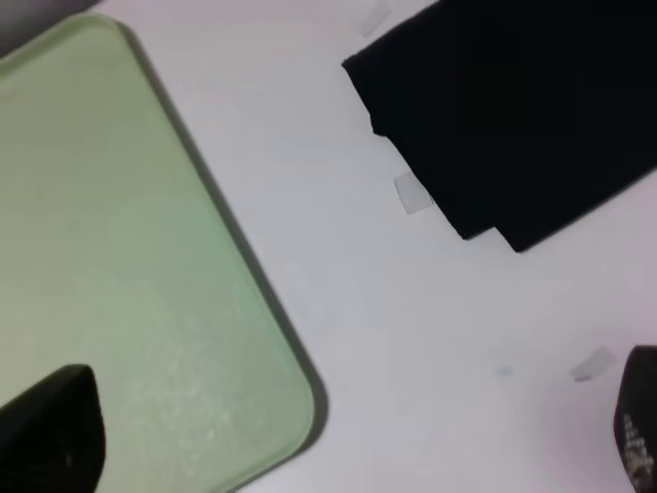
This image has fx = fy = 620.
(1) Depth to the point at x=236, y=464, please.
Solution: Approx. 41.2 cm
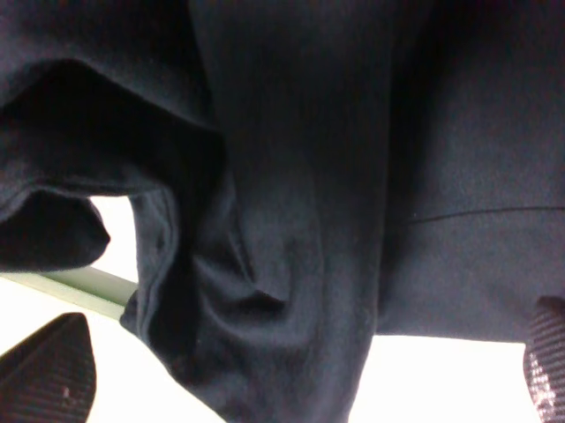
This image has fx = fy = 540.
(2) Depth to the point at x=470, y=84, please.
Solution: Approx. 14.2 cm
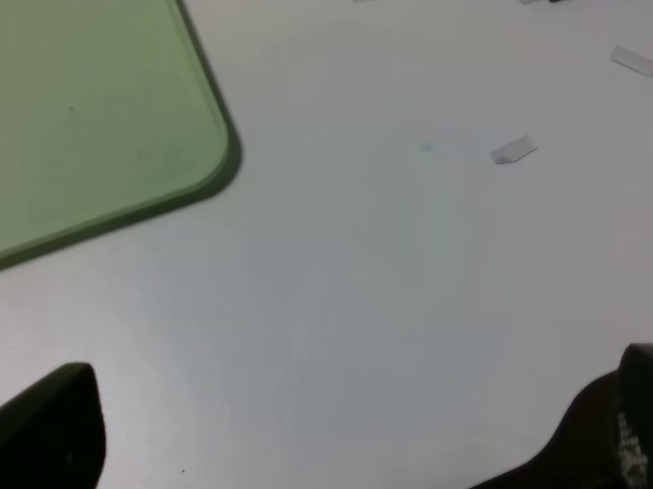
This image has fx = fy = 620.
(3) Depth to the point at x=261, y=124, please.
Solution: Approx. 39.7 cm
